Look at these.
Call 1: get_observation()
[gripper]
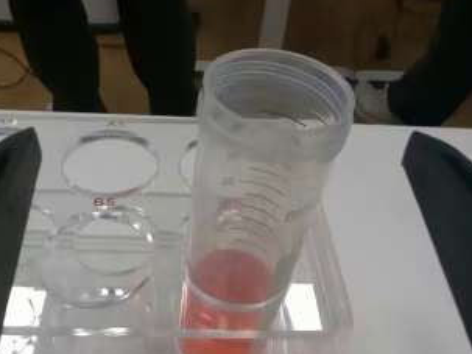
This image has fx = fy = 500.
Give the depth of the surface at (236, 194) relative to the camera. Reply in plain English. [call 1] The camera is 4.0 inches from the surface at (236, 194).
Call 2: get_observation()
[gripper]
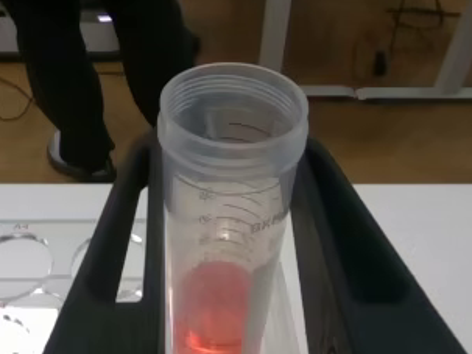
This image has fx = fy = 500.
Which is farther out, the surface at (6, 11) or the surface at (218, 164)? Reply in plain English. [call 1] I think the surface at (6, 11).
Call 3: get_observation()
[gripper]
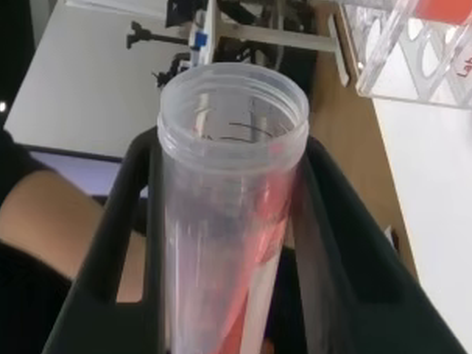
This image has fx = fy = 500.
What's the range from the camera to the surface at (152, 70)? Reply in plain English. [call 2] The camera is 42.4 inches from the surface at (152, 70).
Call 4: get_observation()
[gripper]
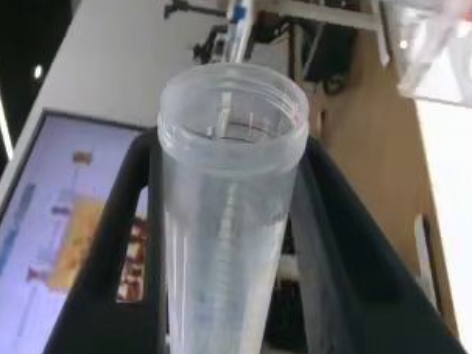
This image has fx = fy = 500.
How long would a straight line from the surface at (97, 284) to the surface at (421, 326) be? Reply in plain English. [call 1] Straight line: 4.9 inches.
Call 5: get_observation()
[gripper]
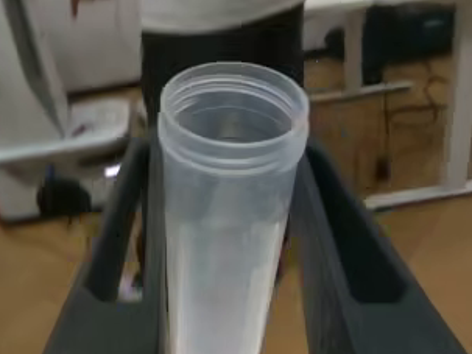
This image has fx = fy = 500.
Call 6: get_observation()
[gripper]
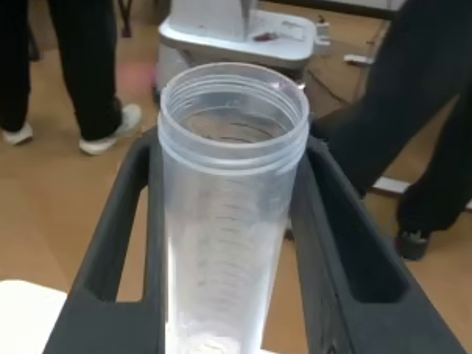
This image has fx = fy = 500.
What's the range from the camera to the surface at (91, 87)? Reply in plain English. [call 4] About 147.3 inches from the camera.
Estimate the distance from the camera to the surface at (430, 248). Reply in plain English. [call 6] Looks like 59.8 inches.
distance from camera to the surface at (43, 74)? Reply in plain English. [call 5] Estimated at 66.9 inches.
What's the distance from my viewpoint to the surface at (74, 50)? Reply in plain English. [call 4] Close to 156.9 inches.
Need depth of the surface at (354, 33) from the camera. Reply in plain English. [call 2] It's about 82.5 inches away.
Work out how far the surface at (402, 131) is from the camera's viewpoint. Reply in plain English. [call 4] The camera is 86.8 inches from the surface at (402, 131).
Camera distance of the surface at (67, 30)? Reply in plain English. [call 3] Around 175.6 inches.
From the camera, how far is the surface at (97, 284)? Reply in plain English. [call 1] It's 7.2 inches away.
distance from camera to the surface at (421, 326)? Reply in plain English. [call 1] About 7.9 inches from the camera.
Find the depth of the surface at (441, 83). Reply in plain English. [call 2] Maybe 67.2 inches.
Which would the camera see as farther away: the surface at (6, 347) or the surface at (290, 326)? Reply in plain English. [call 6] The surface at (290, 326), I'd say.
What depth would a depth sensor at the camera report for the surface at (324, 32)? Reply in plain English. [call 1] That's 76.0 inches.
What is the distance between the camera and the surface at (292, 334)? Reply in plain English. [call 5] Around 51.1 inches.
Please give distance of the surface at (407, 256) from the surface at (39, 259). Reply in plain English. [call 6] The distance is about 39.7 inches.
